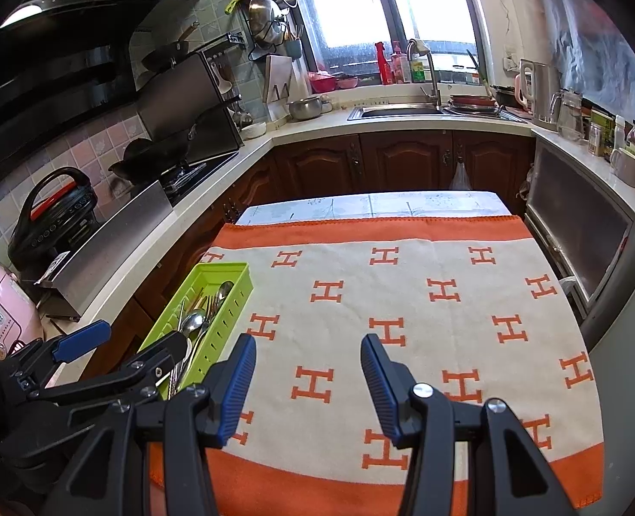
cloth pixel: <414, 302>
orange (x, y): orange not found
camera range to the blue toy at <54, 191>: blue toy not visible
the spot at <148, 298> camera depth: 44.8 centimetres
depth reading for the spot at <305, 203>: 64.6 centimetres
